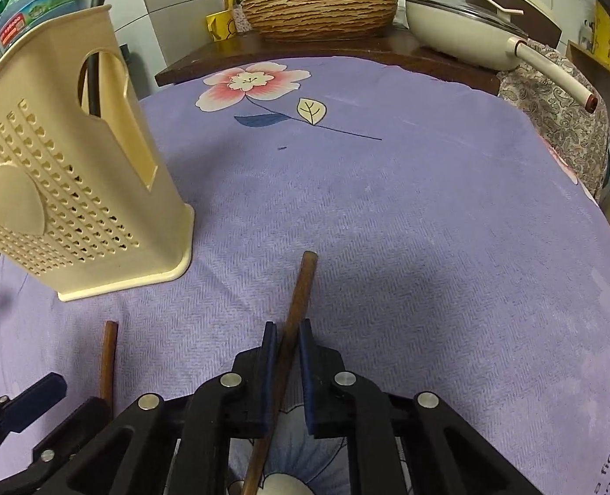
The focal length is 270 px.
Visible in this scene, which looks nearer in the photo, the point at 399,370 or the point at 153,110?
the point at 399,370

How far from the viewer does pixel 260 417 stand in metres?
0.063

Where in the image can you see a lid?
(473, 8)

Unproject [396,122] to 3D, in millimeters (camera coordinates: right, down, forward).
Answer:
(87, -117, 222)

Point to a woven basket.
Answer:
(320, 9)

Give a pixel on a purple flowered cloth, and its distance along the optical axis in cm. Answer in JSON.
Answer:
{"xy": [421, 228], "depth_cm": 15.3}

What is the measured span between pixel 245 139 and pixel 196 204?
0.276ft

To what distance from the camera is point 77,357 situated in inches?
4.76

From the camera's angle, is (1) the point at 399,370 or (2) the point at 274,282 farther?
(2) the point at 274,282

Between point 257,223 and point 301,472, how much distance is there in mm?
143

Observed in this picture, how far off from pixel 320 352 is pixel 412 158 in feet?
0.541

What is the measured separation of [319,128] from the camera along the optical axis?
8.87 inches

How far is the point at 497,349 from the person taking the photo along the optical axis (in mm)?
105

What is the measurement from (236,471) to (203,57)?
2.423 ft

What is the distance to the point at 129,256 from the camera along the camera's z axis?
0.129 m

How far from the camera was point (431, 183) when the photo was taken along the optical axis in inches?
6.84

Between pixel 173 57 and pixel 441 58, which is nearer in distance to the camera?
pixel 441 58

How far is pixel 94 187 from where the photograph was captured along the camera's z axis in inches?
3.36

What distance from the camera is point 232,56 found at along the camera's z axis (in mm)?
458

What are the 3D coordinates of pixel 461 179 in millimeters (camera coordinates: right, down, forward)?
(117, -51, 173)
